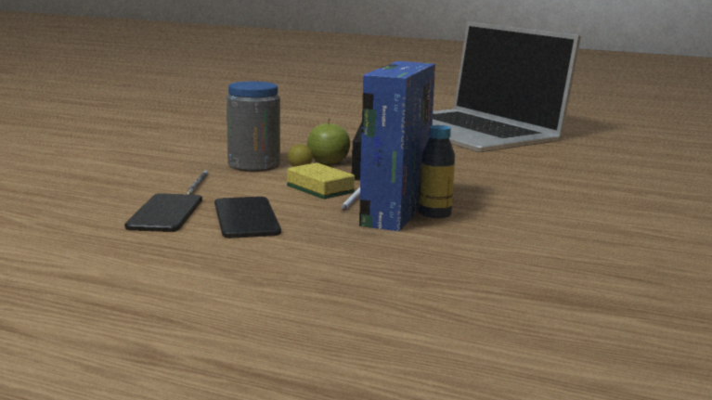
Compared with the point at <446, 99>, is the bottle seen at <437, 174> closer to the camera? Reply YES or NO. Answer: YES
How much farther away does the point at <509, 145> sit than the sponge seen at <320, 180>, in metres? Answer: 0.36 m
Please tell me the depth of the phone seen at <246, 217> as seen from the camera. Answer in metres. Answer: 1.10 m
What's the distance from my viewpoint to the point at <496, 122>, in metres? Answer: 1.77 m
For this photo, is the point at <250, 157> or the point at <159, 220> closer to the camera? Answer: The point at <159, 220>
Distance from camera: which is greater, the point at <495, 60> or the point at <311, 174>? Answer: The point at <495, 60>
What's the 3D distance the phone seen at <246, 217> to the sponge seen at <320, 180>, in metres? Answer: 0.16 m
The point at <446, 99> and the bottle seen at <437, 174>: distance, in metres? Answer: 1.01 m
